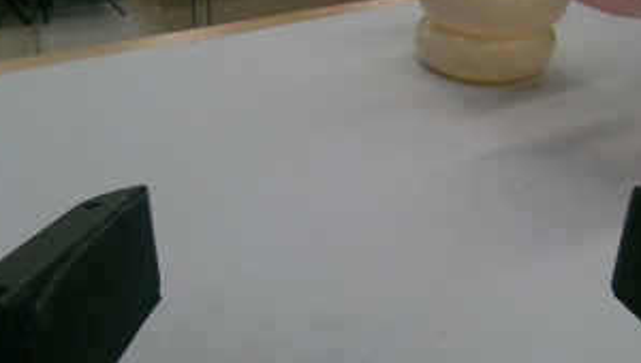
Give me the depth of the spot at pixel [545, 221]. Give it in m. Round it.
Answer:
About 0.21 meters.
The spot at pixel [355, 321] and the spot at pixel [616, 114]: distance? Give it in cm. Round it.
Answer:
About 24 centimeters.
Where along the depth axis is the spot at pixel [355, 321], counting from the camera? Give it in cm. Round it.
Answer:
About 17 centimeters from the camera.
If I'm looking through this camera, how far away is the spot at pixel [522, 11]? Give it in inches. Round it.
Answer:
Around 12 inches.
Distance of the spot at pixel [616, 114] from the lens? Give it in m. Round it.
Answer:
It's roughly 0.29 meters from the lens.
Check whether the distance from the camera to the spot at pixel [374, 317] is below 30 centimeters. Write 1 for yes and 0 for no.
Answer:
1
